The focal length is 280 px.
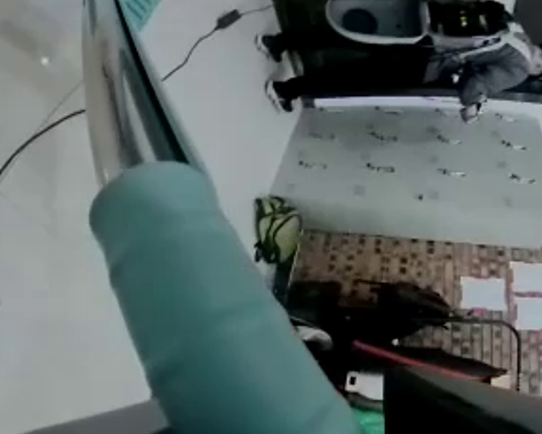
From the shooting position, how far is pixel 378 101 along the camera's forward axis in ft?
6.442

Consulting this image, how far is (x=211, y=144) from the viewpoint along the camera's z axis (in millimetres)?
1264

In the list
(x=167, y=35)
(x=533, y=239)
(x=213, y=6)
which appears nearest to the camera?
(x=167, y=35)

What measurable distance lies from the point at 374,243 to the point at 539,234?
1084mm

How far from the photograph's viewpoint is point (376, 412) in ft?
3.093

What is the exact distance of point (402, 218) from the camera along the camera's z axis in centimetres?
158.3

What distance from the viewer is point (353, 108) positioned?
2.000 m

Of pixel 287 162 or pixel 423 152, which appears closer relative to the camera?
pixel 423 152

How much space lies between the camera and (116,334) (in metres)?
0.849

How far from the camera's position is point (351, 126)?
190.5 cm

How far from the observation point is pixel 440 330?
4.546 feet

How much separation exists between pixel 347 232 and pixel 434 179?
0.702m

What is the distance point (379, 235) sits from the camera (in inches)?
72.48

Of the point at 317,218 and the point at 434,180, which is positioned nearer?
the point at 434,180

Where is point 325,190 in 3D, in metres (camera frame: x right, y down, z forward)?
(0.319, -0.162, 1.690)

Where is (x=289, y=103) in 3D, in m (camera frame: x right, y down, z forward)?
(0.104, -0.777, 1.897)

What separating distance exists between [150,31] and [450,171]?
63.84 inches

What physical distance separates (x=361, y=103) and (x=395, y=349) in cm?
172.1

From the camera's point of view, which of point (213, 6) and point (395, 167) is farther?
point (395, 167)

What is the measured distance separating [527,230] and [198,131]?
73.18 inches

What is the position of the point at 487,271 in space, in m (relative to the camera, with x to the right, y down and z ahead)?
(1.348, 0.347, 1.445)

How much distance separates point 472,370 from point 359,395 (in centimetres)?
53.6

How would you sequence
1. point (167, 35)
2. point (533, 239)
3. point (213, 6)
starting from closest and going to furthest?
point (167, 35)
point (213, 6)
point (533, 239)
